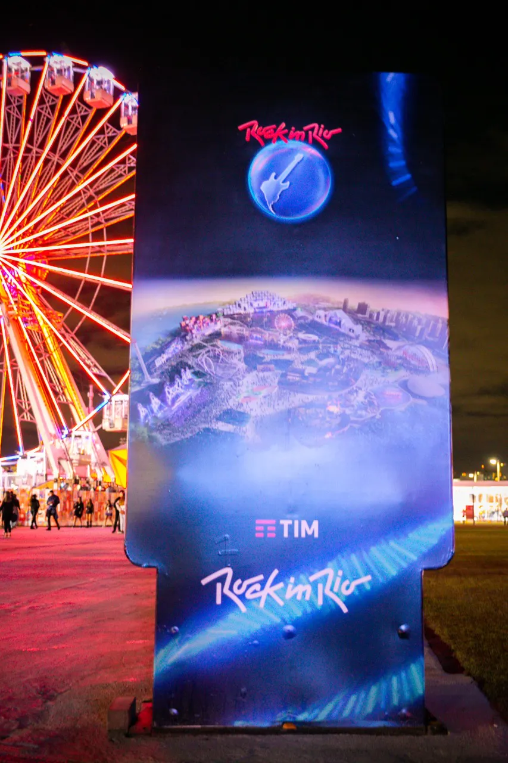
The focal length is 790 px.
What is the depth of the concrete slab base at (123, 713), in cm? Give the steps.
Opposite edges: (122, 696), (122, 734)
Actual size ≈ 21.2 cm
Size in pixels = 734 − 696 = 38 px
Depth = focal length × actual size / size in pixels = 790 × 21.2 / 38 = 440.7 cm
